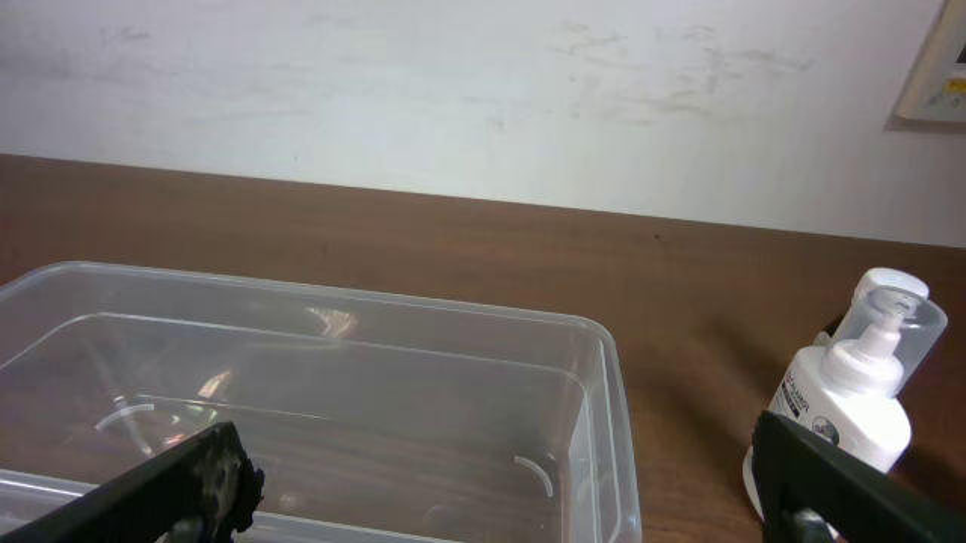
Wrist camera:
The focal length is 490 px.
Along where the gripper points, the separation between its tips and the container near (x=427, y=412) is 0.166 metres.
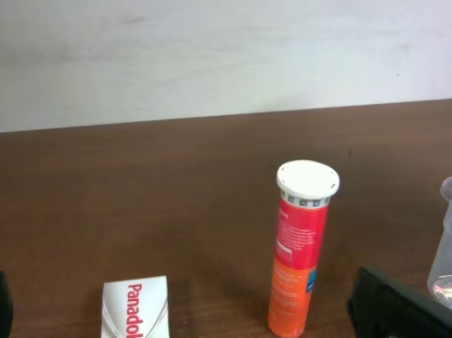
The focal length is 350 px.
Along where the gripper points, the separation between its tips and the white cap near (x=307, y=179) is 0.105 metres.
